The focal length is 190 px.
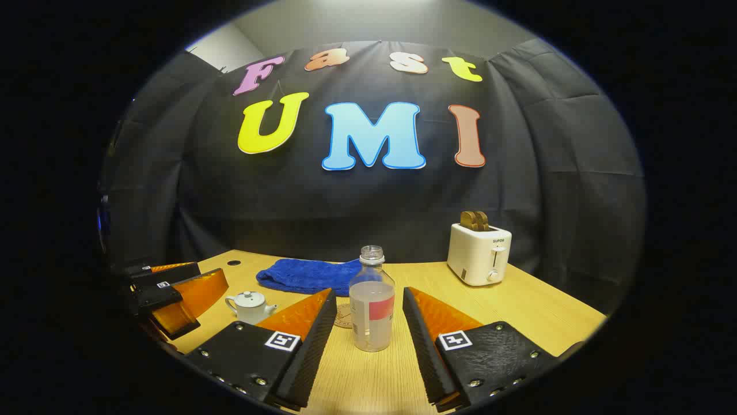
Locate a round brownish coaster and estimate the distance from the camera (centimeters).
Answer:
(344, 316), 30.3 centimeters

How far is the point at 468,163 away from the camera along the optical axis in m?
0.583

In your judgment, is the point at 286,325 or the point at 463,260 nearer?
the point at 286,325

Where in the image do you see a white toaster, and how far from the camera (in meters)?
(479, 255), 0.369 meters

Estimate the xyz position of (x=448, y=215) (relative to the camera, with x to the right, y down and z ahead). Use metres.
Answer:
(0.278, 0.014, 0.612)

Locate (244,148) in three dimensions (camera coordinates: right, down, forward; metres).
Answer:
(-0.533, -0.308, 0.607)

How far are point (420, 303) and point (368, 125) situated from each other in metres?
0.653

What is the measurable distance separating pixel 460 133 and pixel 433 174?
0.226 m

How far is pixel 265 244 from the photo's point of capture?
668 mm

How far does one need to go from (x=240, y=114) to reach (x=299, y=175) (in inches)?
19.67

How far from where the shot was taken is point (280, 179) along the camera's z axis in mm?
634

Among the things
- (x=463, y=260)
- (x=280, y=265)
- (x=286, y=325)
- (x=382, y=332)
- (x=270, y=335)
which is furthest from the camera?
(x=280, y=265)

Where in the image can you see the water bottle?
(372,300)

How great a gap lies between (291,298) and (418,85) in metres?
0.944

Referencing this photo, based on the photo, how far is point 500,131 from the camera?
546mm

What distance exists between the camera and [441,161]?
0.594 metres

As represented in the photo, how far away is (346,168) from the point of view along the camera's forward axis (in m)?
0.617

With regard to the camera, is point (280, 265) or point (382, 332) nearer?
point (382, 332)

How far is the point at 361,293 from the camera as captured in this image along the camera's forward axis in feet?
0.630

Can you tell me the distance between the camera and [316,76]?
59.2cm
